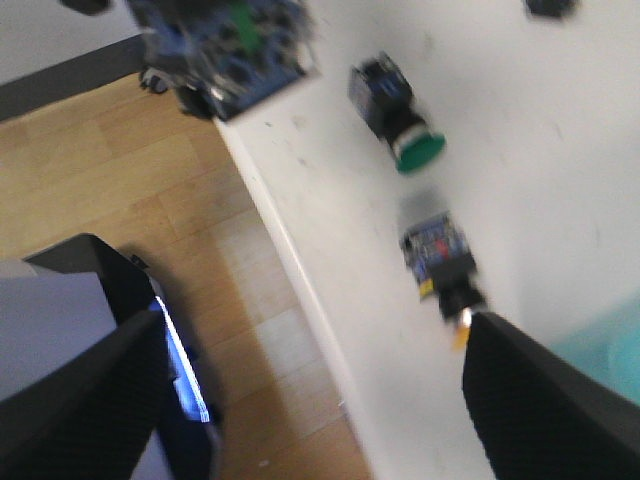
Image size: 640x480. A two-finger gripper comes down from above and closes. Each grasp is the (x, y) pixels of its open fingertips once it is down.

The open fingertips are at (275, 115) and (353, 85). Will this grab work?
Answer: No

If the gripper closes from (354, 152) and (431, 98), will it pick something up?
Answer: Yes

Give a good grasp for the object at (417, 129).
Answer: [[361, 135], [417, 107]]

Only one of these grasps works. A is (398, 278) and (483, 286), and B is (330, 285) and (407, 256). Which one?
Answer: A

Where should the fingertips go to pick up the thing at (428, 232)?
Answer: [[402, 296], [480, 273]]

